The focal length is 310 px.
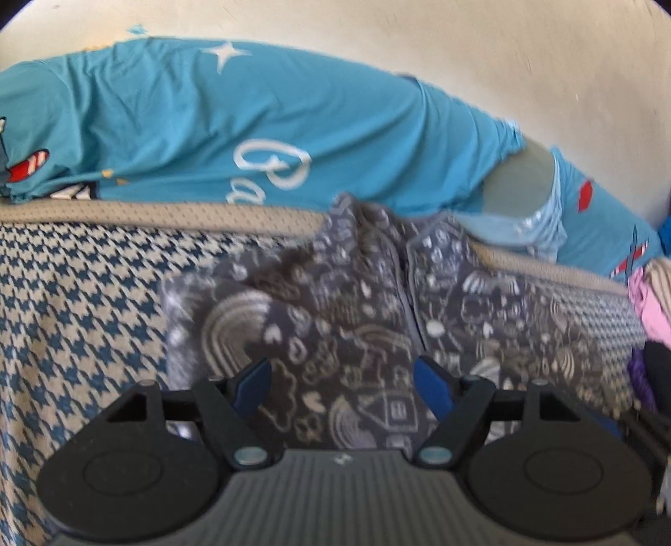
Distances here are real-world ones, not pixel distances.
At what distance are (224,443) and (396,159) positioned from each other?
306mm

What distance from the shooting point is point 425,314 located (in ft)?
0.853

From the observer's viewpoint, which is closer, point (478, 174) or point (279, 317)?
point (279, 317)

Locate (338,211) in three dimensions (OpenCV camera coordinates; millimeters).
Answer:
(-4, -70, 276)

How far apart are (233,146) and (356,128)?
0.121 m

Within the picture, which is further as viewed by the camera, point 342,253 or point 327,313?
point 342,253

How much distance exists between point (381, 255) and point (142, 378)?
21.3 centimetres

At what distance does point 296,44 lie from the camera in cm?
27.9

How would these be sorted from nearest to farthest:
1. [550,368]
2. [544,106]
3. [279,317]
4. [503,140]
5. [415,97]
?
[279,317] → [550,368] → [415,97] → [503,140] → [544,106]

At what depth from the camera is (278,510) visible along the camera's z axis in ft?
0.151

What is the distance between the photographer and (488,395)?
80 millimetres

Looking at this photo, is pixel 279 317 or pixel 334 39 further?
pixel 334 39

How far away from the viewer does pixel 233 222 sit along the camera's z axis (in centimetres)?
27.6

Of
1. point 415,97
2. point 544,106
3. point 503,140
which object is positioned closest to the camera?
point 415,97

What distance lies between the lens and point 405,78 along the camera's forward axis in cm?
28.5

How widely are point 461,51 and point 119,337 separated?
0.483 metres

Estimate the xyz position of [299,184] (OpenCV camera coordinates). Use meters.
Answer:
(-0.043, -0.106, 0.301)

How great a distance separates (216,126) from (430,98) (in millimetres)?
223

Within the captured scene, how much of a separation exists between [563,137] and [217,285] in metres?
0.571

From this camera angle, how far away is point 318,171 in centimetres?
29.8

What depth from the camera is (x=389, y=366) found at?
0.689 ft

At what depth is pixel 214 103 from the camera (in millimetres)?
236

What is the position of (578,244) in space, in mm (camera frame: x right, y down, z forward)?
(408, -77, 425)
